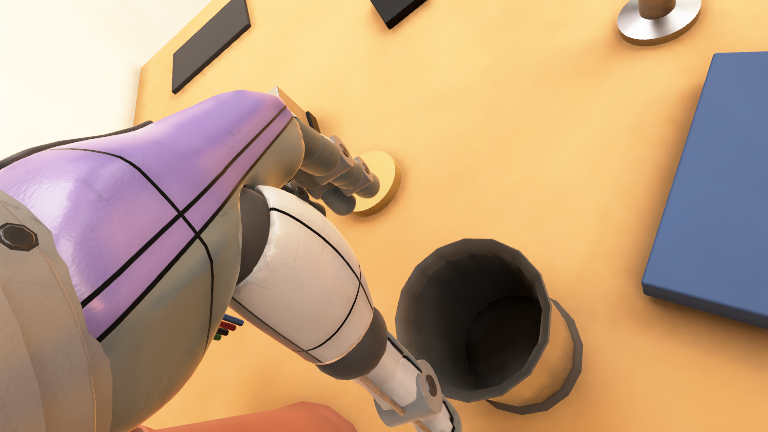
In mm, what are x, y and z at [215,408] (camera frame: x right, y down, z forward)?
(-176, 201, 441)

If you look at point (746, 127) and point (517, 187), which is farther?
point (517, 187)

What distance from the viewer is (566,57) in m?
0.40

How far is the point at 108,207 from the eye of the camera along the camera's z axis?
0.197 ft

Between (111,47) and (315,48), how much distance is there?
2.269 feet

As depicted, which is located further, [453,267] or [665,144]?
[665,144]

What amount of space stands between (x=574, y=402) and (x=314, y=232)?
259 mm

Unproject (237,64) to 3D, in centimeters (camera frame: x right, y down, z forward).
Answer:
(-27.2, -28.1, 78.2)

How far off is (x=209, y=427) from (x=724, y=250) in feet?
1.12

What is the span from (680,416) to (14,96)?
983mm

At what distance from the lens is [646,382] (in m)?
0.26

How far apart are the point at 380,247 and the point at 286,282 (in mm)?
329

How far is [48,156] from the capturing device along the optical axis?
65 mm

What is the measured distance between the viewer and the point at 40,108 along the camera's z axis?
29.49 inches

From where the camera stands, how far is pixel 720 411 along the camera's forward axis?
0.780ft

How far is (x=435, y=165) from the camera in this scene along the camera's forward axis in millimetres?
426

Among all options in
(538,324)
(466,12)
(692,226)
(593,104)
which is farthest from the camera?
(466,12)

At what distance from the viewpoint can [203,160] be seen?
8.0 centimetres

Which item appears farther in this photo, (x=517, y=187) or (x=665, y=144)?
(x=517, y=187)

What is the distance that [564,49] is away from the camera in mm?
403

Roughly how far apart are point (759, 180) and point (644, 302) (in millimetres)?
98

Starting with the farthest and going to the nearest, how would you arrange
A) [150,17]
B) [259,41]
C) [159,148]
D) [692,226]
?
[150,17] > [259,41] > [692,226] > [159,148]

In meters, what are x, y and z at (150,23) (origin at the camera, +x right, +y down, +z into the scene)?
(-0.701, -0.578, 1.267)
